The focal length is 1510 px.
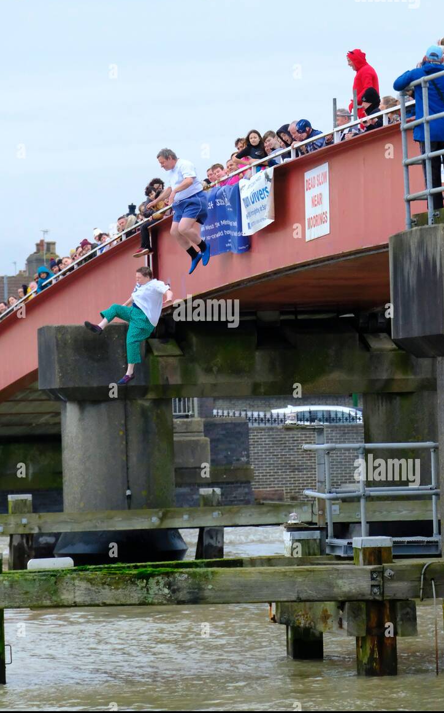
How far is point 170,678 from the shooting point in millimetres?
12393

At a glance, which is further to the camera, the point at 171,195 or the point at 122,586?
the point at 171,195

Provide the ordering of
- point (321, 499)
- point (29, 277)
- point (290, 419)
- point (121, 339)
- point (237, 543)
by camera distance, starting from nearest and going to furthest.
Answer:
point (321, 499) → point (121, 339) → point (237, 543) → point (290, 419) → point (29, 277)

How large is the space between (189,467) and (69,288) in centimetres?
1468

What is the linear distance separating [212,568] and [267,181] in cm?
666

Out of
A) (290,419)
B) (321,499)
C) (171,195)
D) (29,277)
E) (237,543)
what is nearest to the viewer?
(321,499)

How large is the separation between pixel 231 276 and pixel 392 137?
4.54 meters

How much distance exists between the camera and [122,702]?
11.1 meters

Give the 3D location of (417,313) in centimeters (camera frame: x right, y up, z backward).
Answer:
(150, 33, -1161)

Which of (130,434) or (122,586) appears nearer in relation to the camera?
(122,586)

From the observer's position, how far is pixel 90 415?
21695 millimetres

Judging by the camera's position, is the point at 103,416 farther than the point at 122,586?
Yes

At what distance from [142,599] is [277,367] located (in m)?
12.3

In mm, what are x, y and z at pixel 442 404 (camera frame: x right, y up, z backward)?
(1701, -367, -11680)

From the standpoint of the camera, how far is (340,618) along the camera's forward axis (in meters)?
11.8

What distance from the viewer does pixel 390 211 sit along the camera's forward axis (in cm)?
1458

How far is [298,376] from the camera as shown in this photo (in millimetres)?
23315

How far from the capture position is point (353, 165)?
15260 millimetres

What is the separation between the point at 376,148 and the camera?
1476 centimetres

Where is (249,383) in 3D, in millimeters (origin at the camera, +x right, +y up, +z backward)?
(418, -409, -23183)

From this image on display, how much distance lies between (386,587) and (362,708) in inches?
41.6

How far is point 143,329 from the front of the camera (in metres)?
19.9

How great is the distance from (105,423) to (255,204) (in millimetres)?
5390
